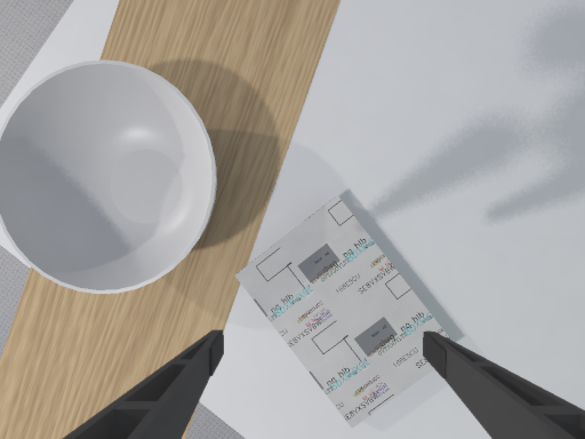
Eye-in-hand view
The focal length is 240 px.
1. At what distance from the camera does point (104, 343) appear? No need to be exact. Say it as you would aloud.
Two hundred fifty-six millimetres
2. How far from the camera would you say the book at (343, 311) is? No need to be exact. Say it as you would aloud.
Two hundred twenty-eight millimetres
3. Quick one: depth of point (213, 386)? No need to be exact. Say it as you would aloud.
Two hundred fifty-two millimetres
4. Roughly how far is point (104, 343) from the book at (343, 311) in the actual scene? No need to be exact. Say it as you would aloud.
Two hundred fifty-eight millimetres
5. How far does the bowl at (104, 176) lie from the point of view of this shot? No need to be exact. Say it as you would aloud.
Two hundred forty-nine millimetres
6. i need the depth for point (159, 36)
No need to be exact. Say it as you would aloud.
Two hundred fifty-one millimetres
